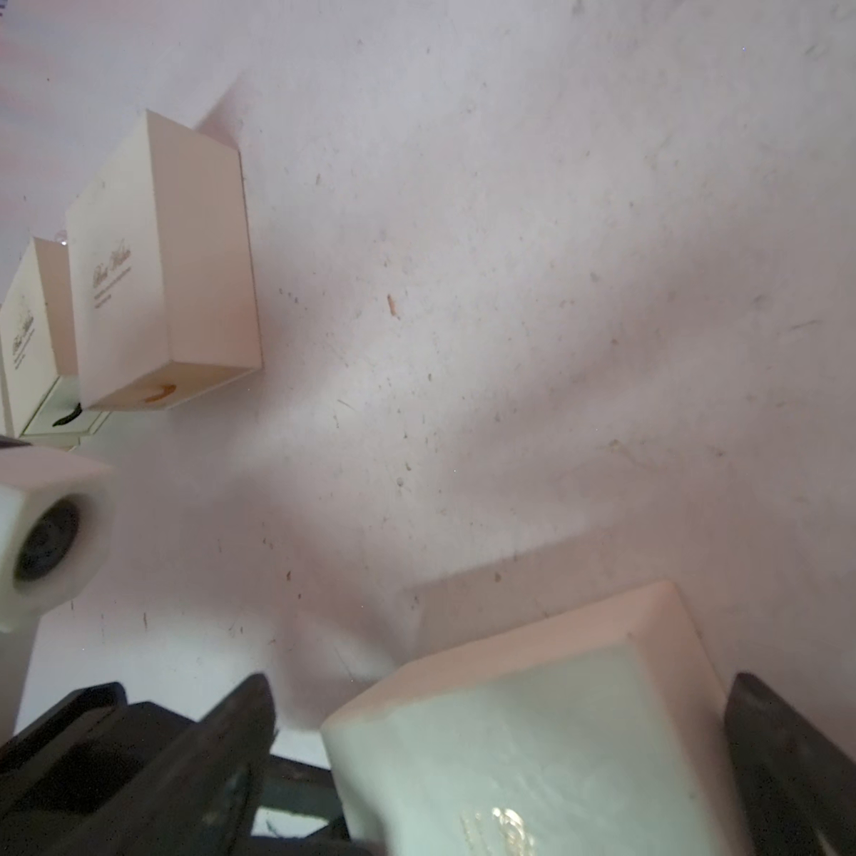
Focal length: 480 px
tool tip to the box at column 33, row 316, in tool frame
Answer in a sentence.
=> 264 mm left, 20 mm up and 202 mm forward to get there.
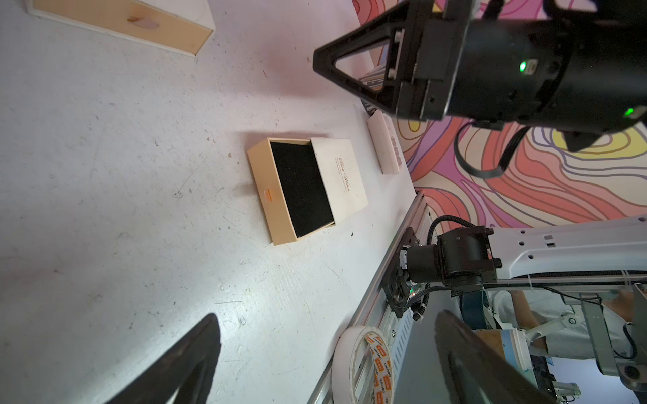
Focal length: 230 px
tool tip to the drawer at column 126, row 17, in tool frame
Answer in a sentence.
=> 125 mm left, 119 mm up and 114 mm forward to get there.
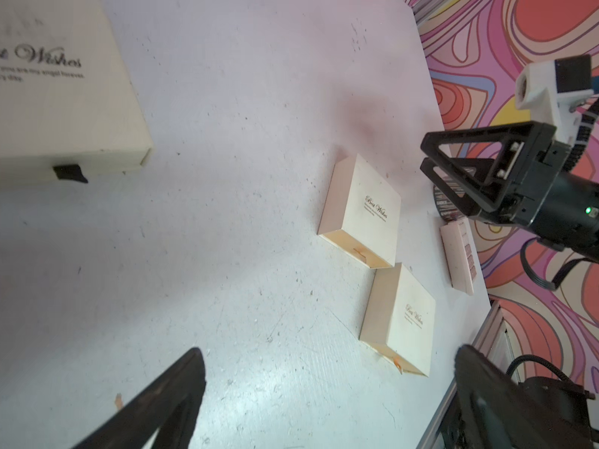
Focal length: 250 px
tool tip to the cream box at column 56, row 122, in tool frame
Answer in a sentence.
=> 125 mm left, 74 mm up and 61 mm forward to get there.
